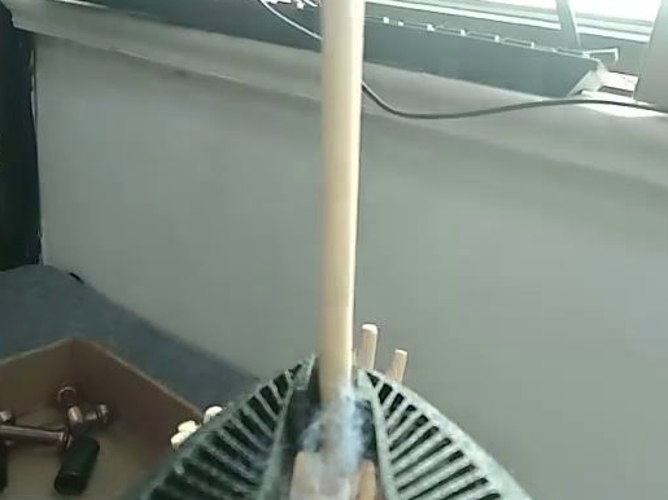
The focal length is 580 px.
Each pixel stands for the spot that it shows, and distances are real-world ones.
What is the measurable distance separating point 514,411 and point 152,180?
36.2cm

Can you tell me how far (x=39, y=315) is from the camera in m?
0.551

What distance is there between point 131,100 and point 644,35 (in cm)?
52.6

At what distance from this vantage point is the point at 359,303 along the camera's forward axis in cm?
43.1

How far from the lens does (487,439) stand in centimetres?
39.0

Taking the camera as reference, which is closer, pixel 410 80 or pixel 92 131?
pixel 410 80

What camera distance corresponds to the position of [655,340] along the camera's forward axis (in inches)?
12.49

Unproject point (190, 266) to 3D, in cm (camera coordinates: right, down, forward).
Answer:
(-12.7, 1.5, 52.7)

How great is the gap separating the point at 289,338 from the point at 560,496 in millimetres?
230

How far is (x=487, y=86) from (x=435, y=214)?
0.315 feet

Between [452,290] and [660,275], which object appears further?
[452,290]

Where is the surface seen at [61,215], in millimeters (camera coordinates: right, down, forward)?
(-280, -35, 624)

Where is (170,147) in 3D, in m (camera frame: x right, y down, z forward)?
(-0.138, -0.087, 0.510)

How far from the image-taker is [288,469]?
4.01 inches

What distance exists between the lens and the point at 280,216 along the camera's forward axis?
1.498ft

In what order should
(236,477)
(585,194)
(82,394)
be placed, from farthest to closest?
(82,394) > (585,194) > (236,477)

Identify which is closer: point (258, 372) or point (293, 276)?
point (293, 276)

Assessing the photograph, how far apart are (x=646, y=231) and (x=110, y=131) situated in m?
0.454

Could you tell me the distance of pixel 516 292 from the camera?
35.9 cm

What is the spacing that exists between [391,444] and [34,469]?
35.0cm

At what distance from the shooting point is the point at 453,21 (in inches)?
28.42

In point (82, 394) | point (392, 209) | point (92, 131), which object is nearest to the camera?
point (392, 209)

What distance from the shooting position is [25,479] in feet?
1.189
